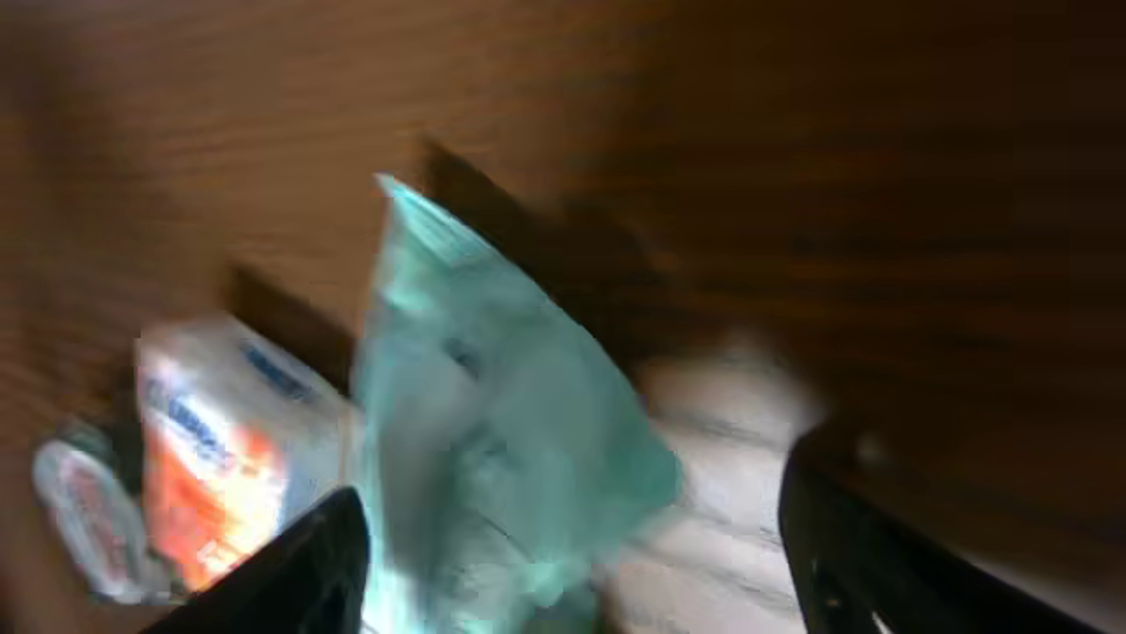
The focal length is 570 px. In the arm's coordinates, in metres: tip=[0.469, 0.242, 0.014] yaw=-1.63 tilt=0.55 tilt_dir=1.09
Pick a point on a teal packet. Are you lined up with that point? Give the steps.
Teal packet: at (493, 423)
Spot straight below the gripper: (556, 524)
Offset right in the picture ≈ -0.003 m
Offset up in the picture ≈ 0.022 m
Picture right, in the arm's axes = (cos(yaw), sin(yaw)) = (cos(-1.63), sin(-1.63)) = (-0.059, -0.998)
Picture up, in the arm's axes = (-sin(yaw), cos(yaw)) = (0.998, -0.059)
Move = offset right × picture right + offset up × picture up = -0.003 × (-0.059, -0.998) + 0.022 × (0.998, -0.059) = (0.022, 0.002) m
New position = tip + move = (0.469, 0.242) + (0.022, 0.002) = (0.491, 0.244) m
Length of the move = √(0.022² + 0.002²) = 0.022 m
Lined up (within 0.02 m)? 0.022 ≥ 0.02, so no
